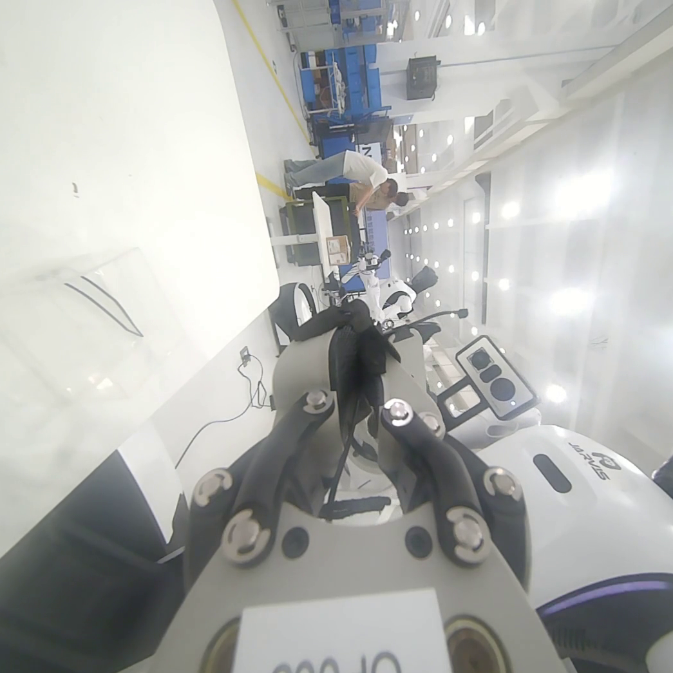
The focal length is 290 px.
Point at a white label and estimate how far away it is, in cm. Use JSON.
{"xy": [390, 636], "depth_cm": 4.8}
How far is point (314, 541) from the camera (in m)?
0.061
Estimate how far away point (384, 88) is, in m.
4.899
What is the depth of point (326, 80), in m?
4.807
